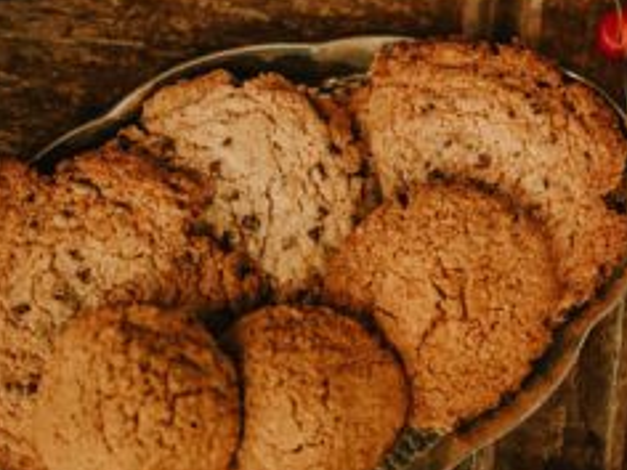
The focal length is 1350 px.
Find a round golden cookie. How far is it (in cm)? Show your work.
Position in the image: (452, 296)
Edge pixels: (410, 192), (498, 402)
Size in the image = √((498 - 410)² + (402 - 192)²) = 228 px
True size ≈ 8.8 cm
Depth = focal length · true size / size in the image = 1350 · 8.8 / 228 = 52.1 cm
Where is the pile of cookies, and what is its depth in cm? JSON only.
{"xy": [274, 280], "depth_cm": 53.8}
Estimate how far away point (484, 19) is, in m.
0.61
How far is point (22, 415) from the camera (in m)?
0.52
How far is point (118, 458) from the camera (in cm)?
49.1
